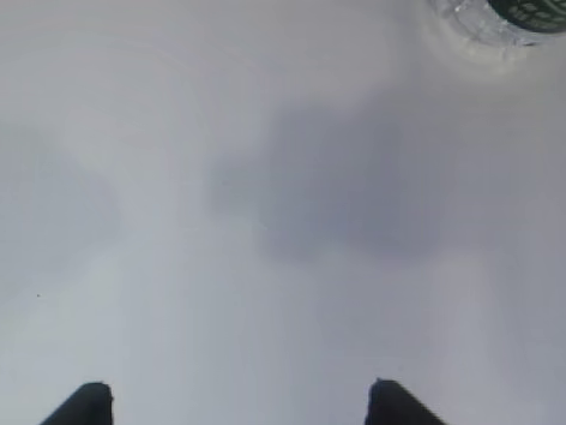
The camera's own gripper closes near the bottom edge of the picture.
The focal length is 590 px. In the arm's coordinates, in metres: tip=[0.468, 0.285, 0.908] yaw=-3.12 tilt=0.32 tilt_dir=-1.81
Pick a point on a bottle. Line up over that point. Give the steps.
Bottle: at (494, 23)
Where the gripper would land: (210, 323)
Offset right in the picture ≈ 0.110 m
Offset up in the picture ≈ 0.121 m
Picture right, in the arm's axes = (cos(yaw), sin(yaw)) = (cos(-3.12), sin(-3.12)) = (-1.000, -0.022)
Picture up, in the arm's axes = (-sin(yaw), cos(yaw)) = (0.022, -1.000)
Move = offset right × picture right + offset up × picture up = 0.110 × (-1.000, -0.022) + 0.121 × (0.022, -1.000) = (-0.107, -0.123) m
Goal = tip + move = (0.468, 0.285) + (-0.107, -0.123) = (0.361, 0.162) m
Length of the move = √((-0.107)² + (-0.123)²) = 0.163 m
Lined up already (within 0.02 m)? 0.163 ≥ 0.02, so no
